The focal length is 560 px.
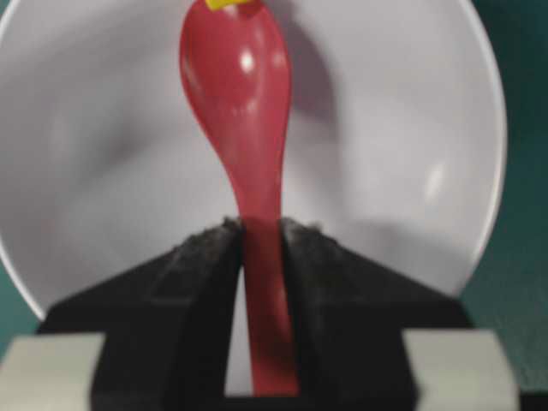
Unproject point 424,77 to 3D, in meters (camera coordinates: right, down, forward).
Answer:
(0.046, -0.041, 0.168)

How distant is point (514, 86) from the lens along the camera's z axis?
207mm

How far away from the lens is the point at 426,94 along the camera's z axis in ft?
0.55

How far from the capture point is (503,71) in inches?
8.14

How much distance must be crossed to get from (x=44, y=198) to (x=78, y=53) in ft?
0.16

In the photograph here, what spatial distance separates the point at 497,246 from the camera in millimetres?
213

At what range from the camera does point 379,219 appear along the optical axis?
7.50 inches

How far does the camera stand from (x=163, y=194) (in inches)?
8.42

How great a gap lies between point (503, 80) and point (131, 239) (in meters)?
0.15

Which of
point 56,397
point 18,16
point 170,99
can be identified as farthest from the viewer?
point 170,99

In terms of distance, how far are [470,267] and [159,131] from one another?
0.12 meters

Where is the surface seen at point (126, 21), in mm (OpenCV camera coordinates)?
(-48, -64, 185)

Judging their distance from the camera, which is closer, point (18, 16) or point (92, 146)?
point (18, 16)

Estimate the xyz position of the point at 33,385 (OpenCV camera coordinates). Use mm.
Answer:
(-29, 21, 69)

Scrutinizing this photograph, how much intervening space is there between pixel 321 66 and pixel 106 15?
0.07 meters

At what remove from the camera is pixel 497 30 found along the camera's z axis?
0.20 metres

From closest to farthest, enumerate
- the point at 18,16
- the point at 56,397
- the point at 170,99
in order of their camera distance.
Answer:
the point at 56,397
the point at 18,16
the point at 170,99

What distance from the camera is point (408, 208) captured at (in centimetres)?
17.9

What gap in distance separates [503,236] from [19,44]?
0.593ft

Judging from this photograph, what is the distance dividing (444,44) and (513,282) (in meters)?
0.10

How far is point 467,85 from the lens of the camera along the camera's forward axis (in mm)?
151

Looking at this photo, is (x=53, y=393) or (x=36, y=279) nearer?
(x=53, y=393)

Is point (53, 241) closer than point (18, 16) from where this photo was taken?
No
